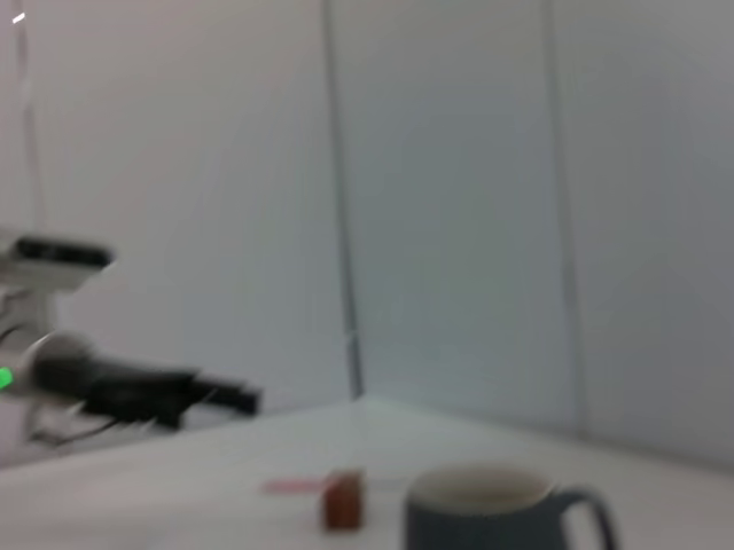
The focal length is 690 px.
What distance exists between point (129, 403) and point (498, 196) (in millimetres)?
472

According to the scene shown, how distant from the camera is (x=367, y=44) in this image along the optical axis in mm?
960

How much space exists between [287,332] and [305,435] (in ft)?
0.630

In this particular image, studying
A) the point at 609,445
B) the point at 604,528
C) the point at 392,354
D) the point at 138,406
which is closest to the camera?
the point at 604,528

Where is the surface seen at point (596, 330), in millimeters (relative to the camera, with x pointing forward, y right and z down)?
(715, 228, 55)

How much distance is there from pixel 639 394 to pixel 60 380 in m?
0.521

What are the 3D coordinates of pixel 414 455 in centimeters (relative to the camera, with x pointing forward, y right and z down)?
(73.3, 4.2, 18.9)

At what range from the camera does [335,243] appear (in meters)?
1.039

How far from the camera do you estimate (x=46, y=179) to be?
33.34 inches

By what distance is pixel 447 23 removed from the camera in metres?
0.841

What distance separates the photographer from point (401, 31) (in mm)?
904

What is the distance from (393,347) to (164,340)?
0.310 metres

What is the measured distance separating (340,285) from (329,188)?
5.78 inches

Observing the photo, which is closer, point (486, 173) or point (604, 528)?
point (604, 528)

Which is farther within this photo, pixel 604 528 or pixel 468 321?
pixel 468 321

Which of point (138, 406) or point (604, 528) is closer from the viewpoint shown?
point (604, 528)

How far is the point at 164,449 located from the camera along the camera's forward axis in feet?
2.713

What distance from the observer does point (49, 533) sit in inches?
22.72

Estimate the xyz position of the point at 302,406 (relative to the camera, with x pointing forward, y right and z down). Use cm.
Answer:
(100.9, -10.5, 18.9)

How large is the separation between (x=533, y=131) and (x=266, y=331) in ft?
1.519

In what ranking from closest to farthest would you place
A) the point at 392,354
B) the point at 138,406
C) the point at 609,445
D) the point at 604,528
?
the point at 604,528
the point at 138,406
the point at 609,445
the point at 392,354

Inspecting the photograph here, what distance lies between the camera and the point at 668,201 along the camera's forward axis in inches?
25.28

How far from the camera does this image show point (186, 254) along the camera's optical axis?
3.049 ft
